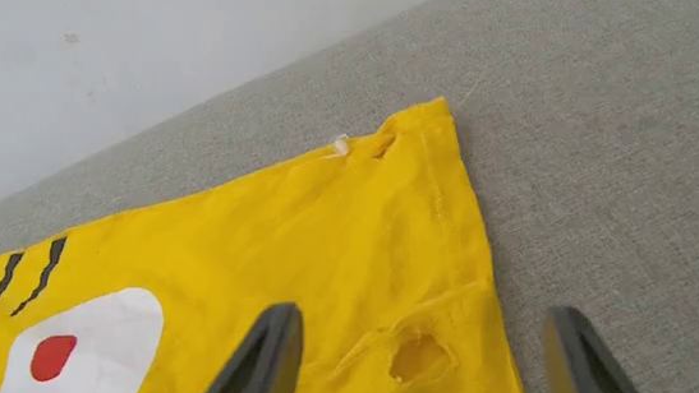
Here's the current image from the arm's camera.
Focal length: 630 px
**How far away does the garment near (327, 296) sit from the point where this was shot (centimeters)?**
About 24.7 cm

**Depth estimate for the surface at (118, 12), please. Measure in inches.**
About 21.4 in

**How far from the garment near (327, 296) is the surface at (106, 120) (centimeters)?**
About 42.4 cm

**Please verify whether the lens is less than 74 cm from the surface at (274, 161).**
Yes

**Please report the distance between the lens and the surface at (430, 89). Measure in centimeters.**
About 34.0 cm

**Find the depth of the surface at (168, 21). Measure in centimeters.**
About 55.5 cm

